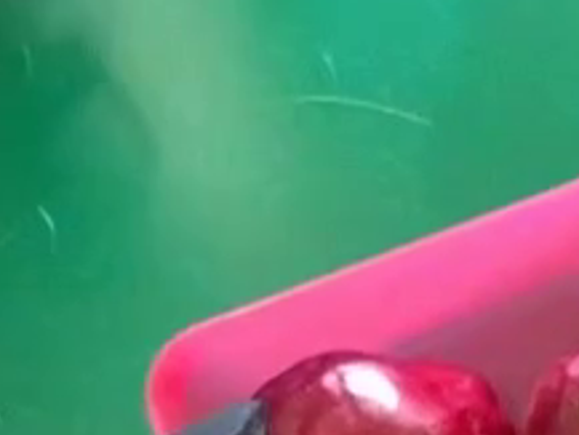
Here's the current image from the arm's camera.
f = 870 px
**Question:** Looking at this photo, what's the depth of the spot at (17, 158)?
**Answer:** 38.7 centimetres

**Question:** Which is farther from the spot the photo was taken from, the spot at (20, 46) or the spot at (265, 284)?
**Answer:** The spot at (20, 46)

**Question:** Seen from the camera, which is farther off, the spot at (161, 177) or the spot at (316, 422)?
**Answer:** The spot at (161, 177)

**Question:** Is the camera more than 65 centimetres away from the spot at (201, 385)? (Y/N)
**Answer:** N

